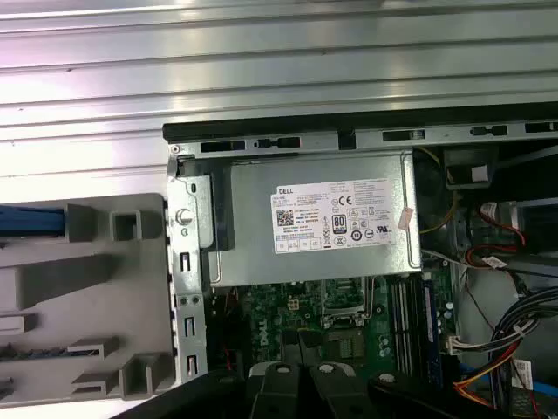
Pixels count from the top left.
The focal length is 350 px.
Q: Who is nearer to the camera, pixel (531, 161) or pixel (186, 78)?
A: Pixel (531, 161)
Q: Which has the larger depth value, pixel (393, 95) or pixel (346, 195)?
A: Pixel (393, 95)
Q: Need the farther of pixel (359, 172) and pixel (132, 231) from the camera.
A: Pixel (132, 231)
